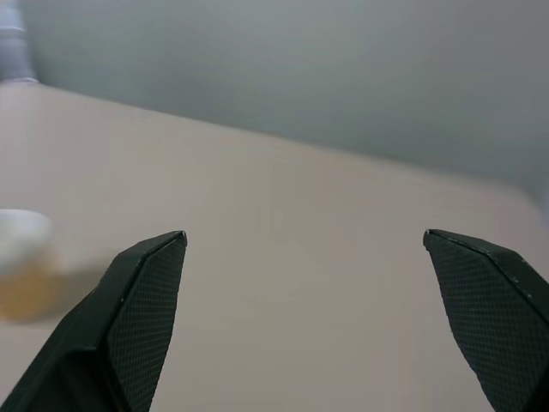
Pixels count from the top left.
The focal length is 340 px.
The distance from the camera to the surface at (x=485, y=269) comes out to 74 mm.
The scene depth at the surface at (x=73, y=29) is 831 mm.
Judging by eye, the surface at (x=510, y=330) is 67 mm from the camera.
